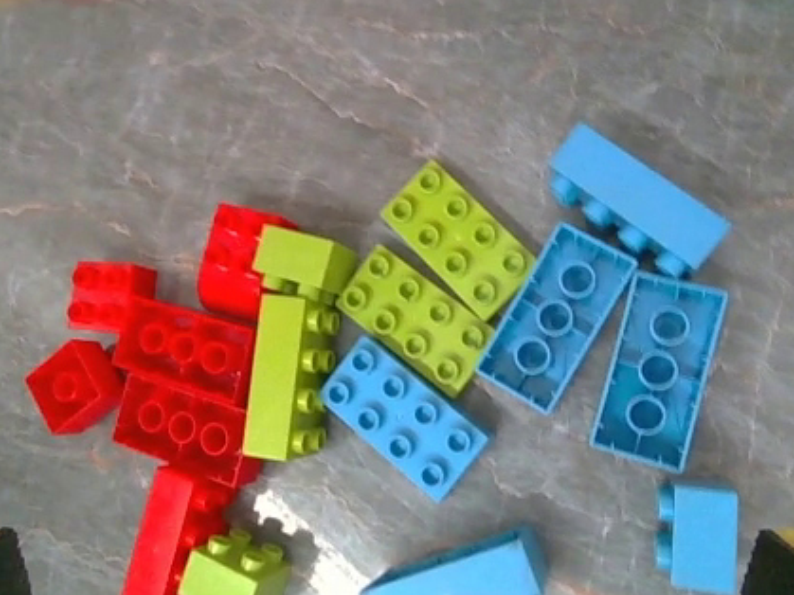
Which is farther from the robot gripper's fingertips: the red two-by-two brick near 228,283, or the red lego near 76,385?
[A] the red two-by-two brick
[B] the red lego
B
Versus the red two-by-two brick near 228,283, is the studded lime brick near 446,226 further right or further left in the image?
[A] right
[B] left
A
Is the studded lime brick near 446,226 located up or down from the red lego near 76,385, as seen in the picture?
[A] up
[B] down
A
Moving forward 400 mm, would the gripper's fingertips stop short of the studded lime brick near 446,226?
[A] Yes
[B] No
B
